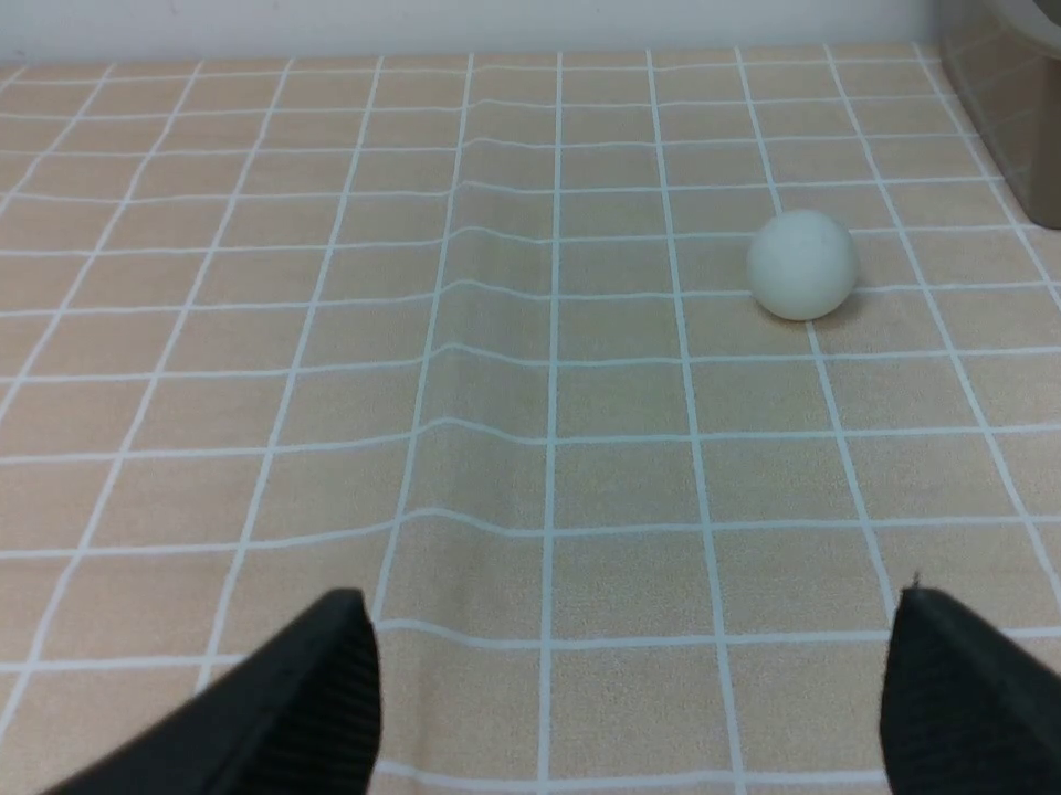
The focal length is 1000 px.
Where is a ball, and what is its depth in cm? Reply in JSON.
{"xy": [801, 257], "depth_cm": 34.8}
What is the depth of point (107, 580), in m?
0.288
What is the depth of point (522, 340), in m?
0.364
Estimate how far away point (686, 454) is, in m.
0.323
